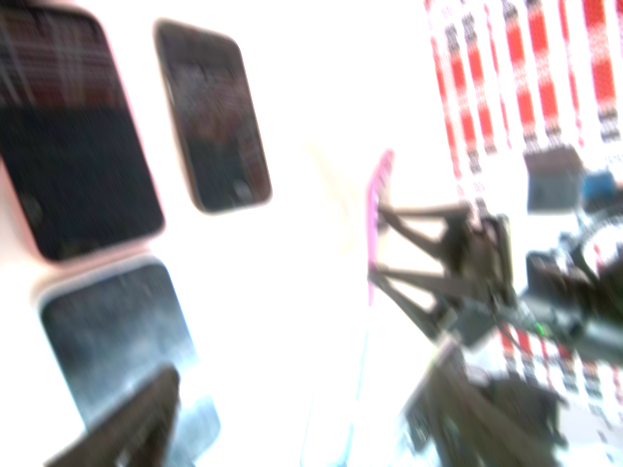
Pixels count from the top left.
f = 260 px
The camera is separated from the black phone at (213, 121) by 22 cm.
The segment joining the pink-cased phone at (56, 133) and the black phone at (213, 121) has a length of 10 cm.
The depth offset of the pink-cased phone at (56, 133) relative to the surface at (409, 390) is -25 cm.
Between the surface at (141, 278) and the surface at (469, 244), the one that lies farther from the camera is the surface at (469, 244).
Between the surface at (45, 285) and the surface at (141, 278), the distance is 5 cm.
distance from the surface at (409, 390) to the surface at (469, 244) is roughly 27 cm
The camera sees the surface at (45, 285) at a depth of 15 cm.
